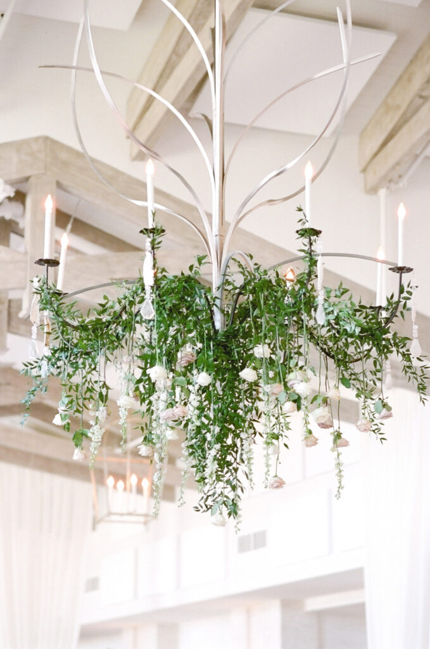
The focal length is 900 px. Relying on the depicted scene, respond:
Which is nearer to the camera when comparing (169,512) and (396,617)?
(396,617)

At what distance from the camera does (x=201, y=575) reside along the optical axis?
32.7 ft

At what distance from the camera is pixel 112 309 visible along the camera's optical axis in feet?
7.68

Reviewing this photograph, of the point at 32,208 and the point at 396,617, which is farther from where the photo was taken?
the point at 396,617

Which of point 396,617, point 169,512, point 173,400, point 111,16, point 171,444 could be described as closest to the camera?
point 173,400

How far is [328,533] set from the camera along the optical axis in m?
7.89

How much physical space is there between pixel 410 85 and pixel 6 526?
7629 millimetres

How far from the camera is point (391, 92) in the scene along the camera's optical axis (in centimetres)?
465

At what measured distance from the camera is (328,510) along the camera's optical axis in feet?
26.2

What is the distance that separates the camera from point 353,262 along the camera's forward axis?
15.8 feet

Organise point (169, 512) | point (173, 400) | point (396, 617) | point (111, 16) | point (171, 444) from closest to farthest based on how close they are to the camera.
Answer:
point (173, 400), point (111, 16), point (396, 617), point (171, 444), point (169, 512)

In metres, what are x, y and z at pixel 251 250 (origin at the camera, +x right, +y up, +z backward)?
(0.19, 0.39, -4.74)

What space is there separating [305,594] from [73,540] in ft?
10.3

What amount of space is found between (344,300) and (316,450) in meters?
6.46

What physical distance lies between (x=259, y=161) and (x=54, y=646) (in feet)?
25.5

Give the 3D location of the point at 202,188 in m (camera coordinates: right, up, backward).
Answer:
(-0.07, 0.71, -4.70)

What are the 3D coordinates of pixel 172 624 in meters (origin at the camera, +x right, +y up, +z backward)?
(-0.57, -4.06, -12.23)

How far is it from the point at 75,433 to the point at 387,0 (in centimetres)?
254

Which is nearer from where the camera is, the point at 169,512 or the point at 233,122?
the point at 233,122

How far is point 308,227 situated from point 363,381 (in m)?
0.47

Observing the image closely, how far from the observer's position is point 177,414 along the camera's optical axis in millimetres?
2090

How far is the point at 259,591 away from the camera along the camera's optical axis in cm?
895

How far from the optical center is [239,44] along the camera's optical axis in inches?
167
